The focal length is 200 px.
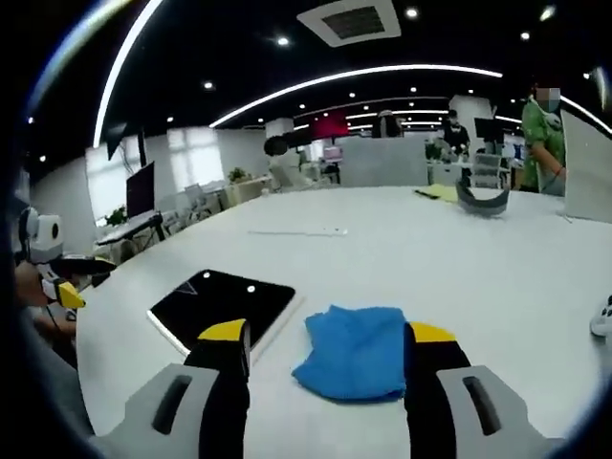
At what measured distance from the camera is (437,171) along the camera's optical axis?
217.4 centimetres

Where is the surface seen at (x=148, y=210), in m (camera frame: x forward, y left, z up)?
(0.650, 0.754, 0.105)

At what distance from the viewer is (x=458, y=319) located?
16.0cm

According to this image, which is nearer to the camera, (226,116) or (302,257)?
(302,257)

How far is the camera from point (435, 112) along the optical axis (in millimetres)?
4516

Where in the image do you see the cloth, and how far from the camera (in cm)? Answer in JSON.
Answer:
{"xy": [356, 349], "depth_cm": 14.8}

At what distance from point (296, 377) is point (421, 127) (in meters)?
6.793

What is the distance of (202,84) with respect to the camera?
2364 mm

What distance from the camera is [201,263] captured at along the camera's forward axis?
0.399 m

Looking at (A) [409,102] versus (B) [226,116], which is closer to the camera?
(B) [226,116]

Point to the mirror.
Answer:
[225,305]

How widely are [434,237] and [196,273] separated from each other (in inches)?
18.68

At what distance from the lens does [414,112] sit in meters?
4.852

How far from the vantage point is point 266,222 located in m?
0.625

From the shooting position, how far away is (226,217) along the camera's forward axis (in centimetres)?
83.0

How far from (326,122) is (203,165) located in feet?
11.301

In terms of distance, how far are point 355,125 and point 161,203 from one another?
5928mm

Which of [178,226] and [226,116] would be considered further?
[226,116]

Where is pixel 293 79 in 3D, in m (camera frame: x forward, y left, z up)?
(3.260, 0.532, 3.237)
